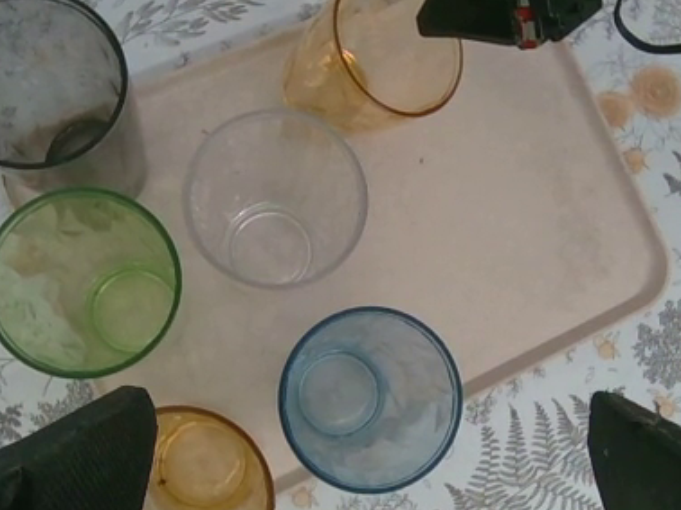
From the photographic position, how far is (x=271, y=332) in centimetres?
44.9

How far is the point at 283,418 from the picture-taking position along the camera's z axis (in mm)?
305

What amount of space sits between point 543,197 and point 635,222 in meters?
0.069

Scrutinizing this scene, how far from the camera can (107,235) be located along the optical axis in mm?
373

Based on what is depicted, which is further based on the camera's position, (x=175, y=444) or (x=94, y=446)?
(x=175, y=444)

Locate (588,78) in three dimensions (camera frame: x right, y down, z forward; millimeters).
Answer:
(178, -126, 510)

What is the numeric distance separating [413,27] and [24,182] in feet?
0.750

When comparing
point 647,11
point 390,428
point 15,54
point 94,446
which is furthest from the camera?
point 647,11

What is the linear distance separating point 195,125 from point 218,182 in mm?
97

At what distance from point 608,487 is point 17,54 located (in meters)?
0.338

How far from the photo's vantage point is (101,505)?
11.9 cm

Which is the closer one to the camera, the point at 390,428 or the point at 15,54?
the point at 15,54

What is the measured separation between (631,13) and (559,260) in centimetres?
19.6

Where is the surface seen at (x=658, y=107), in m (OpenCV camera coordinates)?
(0.231, -0.107, 0.513)

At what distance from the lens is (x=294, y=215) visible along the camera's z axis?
464mm

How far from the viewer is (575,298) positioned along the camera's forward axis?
477mm

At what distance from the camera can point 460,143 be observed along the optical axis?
0.487 m

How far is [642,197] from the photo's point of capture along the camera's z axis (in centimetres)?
49.4

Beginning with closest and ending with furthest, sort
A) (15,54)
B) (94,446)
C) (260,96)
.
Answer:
(94,446) → (15,54) → (260,96)

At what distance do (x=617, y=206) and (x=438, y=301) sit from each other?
0.481 feet

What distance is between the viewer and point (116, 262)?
0.427m

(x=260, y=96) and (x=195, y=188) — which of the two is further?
(x=260, y=96)

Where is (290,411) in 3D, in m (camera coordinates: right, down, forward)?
(-0.022, 0.071, 0.314)
